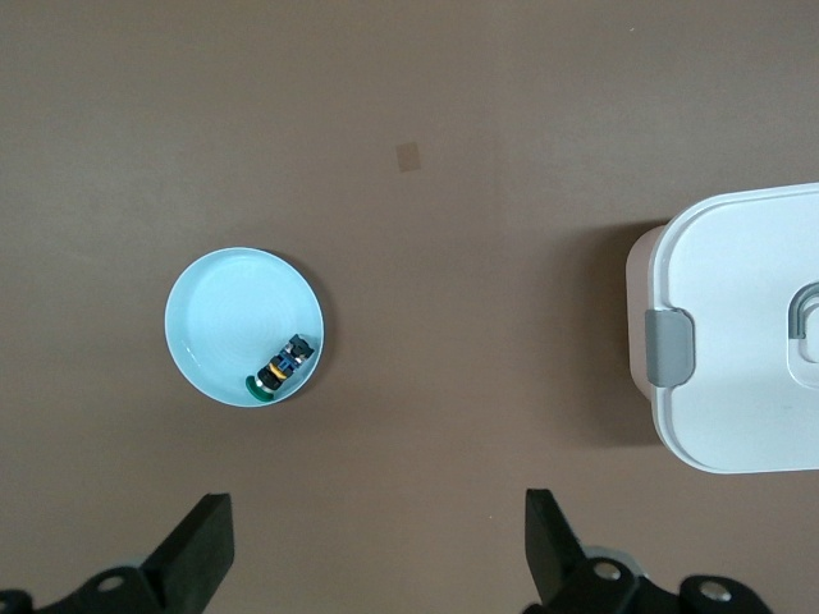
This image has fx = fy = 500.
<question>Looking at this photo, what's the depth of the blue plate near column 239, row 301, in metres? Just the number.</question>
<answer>0.57</answer>
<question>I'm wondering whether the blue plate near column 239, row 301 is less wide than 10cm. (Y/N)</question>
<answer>N</answer>
